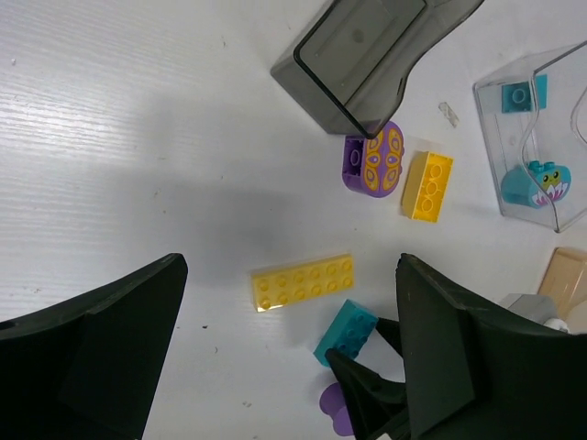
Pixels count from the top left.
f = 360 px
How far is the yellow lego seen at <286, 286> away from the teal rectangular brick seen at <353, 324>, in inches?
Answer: 3.1 inches
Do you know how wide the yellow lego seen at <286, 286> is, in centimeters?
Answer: 3.3 centimeters
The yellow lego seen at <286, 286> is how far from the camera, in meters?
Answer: 0.311 meters
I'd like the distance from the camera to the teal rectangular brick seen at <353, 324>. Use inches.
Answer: 13.2 inches
